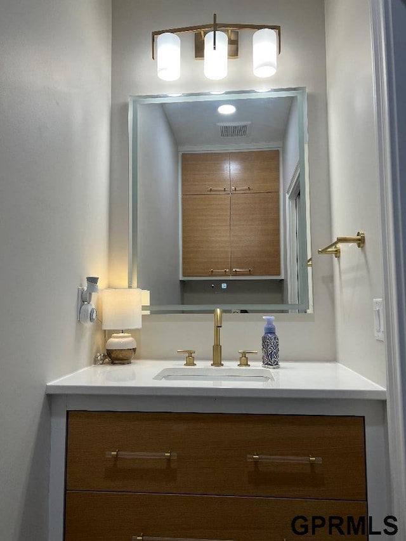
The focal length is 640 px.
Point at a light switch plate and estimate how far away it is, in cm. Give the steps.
Location: (378, 319)
Opposite edges: (377, 299), (379, 339)
Span in pixels = √((379 - 377)² + (339 - 299)²) = 40 px
Actual span ≈ 10.8 cm
Distance = focal length · actual span / span in pixels = 640 · 10.8 / 40 = 172.8 cm
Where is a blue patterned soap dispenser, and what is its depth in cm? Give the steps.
Location: (270, 345)
Opposite edges: (269, 316), (271, 368)
Span in pixels = √((271 - 269)² + (368 - 316)²) = 52 px
Actual span ≈ 17.4 cm
Distance = focal length · actual span / span in pixels = 640 · 17.4 / 52 = 214.2 cm
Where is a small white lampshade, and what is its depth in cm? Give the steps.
Location: (264, 52)
Opposite edges: (264, 77), (265, 28)
Span in pixels = √((265 - 264)² + (77 - 28)²) = 49 px
Actual span ≈ 17.9 cm
Distance = focal length · actual span / span in pixels = 640 · 17.9 / 49 = 233.8 cm
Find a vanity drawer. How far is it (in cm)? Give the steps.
Location: (202, 517)
Opposite edges: (67, 517), (366, 520)
Span in pixels = √((366 - 67)² + (520 - 517)²) = 299 px
Actual span ≈ 80.1 cm
Distance = focal length · actual span / span in pixels = 640 · 80.1 / 299 = 171.5 cm
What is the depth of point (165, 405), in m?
1.754
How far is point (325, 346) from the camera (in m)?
2.261
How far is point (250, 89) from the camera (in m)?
2.397
